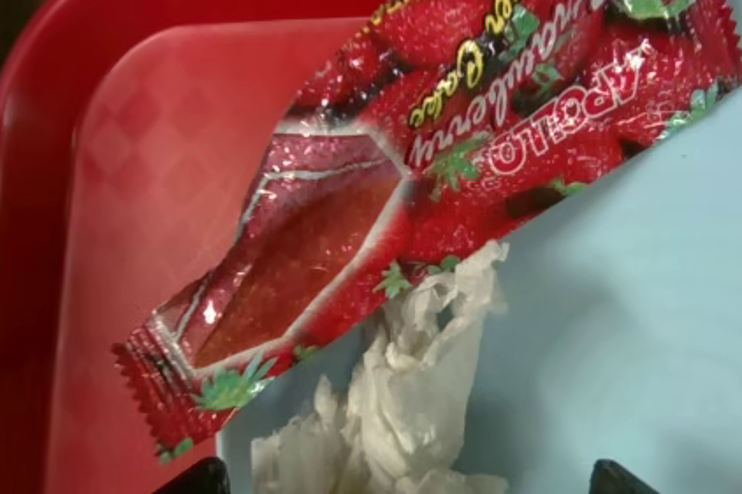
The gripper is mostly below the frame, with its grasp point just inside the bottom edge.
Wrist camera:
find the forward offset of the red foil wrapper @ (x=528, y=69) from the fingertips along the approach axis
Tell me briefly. Looks like 38 millimetres.
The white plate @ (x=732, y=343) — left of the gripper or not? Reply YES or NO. NO
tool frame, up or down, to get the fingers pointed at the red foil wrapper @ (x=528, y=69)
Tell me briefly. Move the gripper up.
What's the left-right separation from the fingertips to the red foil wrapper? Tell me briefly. Roughly 22 millimetres right for the red foil wrapper.
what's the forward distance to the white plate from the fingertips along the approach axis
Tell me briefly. Close to 25 millimetres.
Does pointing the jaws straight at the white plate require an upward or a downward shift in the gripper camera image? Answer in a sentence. It has to go up to point at the white plate.
